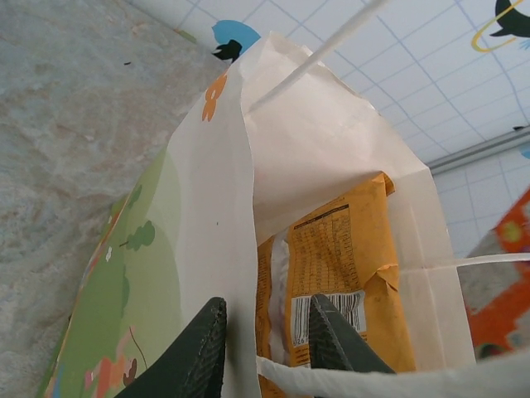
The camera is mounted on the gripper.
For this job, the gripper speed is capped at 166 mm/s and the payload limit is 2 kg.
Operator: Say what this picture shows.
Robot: It shows an open, decorated paper bag with an orange-yellow packet inside, and dark gripper fingers at the bag's near edge.
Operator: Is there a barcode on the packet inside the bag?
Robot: Yes, the packet has a barcode on it.
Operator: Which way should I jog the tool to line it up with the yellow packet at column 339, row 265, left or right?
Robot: Pretty sure it's right.
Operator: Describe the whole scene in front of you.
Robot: A white paper gift bag with green, orange and other coloured decorations on its outside stands open on a grey, mottled surface. An orange-yellow packet with a barcode label is inside it, and your dark gripper fingers are at the bag's near edge. Behind it is a white surface with a grid of lines and colourful patterns, and a blurry red and green item is at the right.
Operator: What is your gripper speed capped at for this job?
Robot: The gripper speed is capped at 166 mm/s.
